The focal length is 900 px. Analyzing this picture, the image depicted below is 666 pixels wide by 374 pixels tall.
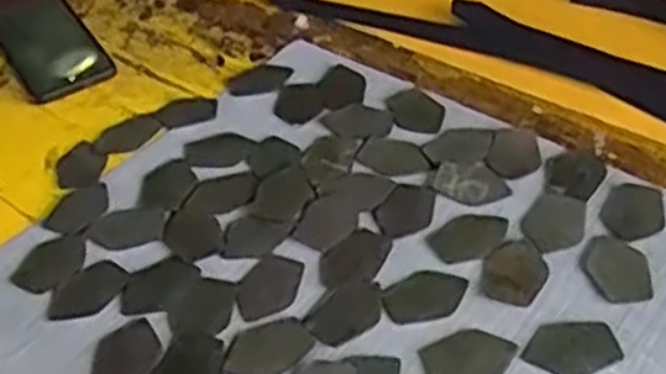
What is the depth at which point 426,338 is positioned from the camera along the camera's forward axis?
0.556 meters

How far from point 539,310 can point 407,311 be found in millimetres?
83

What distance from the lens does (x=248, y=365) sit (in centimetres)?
55.0

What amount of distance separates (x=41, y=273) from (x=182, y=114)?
18.9 cm

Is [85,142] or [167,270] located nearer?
[167,270]

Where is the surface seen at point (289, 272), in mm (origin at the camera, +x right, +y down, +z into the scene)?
(-29, 57, 604)

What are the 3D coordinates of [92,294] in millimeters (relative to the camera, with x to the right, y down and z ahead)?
(-160, 71, 603)

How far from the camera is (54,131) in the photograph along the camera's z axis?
0.742 meters

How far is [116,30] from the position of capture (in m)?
0.857

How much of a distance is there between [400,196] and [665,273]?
186 mm

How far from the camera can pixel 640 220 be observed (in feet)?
1.991

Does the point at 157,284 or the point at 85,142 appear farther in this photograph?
the point at 85,142

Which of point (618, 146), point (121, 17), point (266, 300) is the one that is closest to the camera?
point (266, 300)

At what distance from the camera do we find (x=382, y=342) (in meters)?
0.554

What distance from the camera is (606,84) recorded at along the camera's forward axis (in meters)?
0.733

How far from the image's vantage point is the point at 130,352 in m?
0.564

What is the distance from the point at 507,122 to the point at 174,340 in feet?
1.008

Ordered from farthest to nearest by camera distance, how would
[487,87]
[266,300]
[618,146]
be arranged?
[487,87] → [618,146] → [266,300]

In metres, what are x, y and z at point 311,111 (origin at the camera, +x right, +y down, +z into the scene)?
(-0.017, -0.062, 0.730)

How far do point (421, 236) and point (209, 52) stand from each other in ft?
1.008

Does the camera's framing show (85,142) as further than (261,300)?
Yes

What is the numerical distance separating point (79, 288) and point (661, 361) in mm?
373

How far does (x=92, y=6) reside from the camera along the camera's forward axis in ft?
2.923
